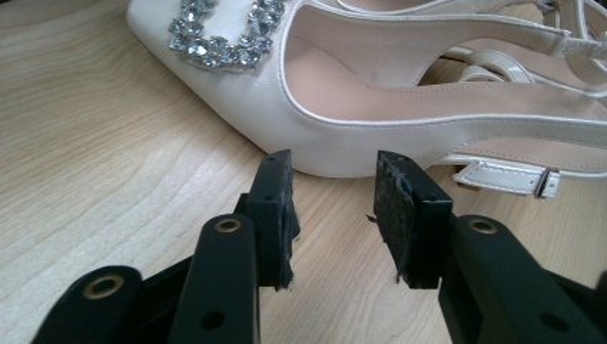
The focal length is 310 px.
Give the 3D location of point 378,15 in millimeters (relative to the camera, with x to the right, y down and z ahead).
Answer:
(37, -77, 152)

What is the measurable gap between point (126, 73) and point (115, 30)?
26 millimetres

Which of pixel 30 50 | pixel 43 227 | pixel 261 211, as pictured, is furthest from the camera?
pixel 30 50

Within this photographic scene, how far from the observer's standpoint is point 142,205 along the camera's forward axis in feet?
0.422

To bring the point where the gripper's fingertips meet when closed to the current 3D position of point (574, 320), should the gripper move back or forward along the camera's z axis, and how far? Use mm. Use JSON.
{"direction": "back", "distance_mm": 67}

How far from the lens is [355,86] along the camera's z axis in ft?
0.561

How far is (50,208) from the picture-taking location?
117mm

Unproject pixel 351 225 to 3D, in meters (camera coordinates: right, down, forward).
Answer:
(0.024, 0.027, 0.159)

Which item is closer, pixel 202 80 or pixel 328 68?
pixel 202 80

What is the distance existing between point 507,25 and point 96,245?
0.674 ft

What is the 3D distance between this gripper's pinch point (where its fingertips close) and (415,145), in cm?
4.0

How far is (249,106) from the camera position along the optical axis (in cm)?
12.9

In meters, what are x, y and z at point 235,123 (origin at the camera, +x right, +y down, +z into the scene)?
(-0.031, -0.022, 0.140)

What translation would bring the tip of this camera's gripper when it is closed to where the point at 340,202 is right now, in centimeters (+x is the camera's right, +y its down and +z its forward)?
(0.9, 0.8, 4.8)

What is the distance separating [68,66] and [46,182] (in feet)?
0.182

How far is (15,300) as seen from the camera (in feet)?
0.341

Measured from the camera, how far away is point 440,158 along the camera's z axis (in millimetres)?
129

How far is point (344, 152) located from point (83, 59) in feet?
0.417

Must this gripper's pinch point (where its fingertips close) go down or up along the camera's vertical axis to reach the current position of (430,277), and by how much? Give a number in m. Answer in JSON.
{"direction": "down", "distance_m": 0.019}

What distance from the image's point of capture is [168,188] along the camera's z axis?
0.134 m

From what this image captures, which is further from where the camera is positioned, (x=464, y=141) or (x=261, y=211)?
(x=464, y=141)

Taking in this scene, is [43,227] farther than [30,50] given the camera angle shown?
No

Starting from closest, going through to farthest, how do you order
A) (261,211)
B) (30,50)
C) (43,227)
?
(261,211)
(43,227)
(30,50)

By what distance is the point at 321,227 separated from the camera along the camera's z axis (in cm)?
15.3

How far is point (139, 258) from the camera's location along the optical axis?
4.77 inches

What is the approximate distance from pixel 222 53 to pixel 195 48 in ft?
0.036
